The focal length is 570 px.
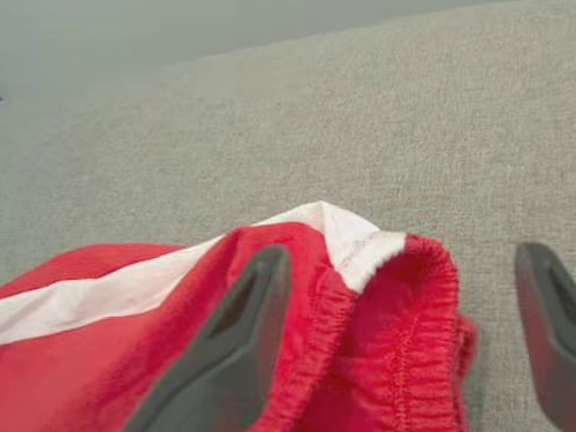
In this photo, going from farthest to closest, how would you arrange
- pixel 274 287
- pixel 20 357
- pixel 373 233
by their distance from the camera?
pixel 20 357 → pixel 373 233 → pixel 274 287

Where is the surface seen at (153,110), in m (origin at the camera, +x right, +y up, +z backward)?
(-0.091, 0.073, -0.412)

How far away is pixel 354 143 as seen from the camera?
289mm

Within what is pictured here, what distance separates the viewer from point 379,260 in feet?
0.54

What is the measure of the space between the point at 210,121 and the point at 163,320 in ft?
0.61

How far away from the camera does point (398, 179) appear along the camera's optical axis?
0.26m

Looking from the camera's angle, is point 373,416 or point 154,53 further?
point 154,53

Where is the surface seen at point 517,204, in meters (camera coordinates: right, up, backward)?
(0.094, 0.005, -0.221)

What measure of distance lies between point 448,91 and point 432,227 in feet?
0.30

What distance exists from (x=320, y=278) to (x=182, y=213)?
0.15m

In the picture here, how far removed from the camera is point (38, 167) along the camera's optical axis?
0.42 meters

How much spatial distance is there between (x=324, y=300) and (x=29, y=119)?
1.308 feet

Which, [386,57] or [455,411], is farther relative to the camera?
[386,57]

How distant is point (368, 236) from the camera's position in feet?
0.59

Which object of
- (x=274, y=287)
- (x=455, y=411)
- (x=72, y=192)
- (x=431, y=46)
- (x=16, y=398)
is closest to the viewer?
(x=274, y=287)

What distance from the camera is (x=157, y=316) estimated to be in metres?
0.21

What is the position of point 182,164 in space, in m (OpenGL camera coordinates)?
(-0.060, 0.030, -0.343)

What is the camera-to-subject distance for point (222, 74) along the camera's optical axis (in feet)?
1.35

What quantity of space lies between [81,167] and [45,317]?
152 millimetres

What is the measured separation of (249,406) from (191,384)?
11 millimetres

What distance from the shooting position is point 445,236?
0.23 metres

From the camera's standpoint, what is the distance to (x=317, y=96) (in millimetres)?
337
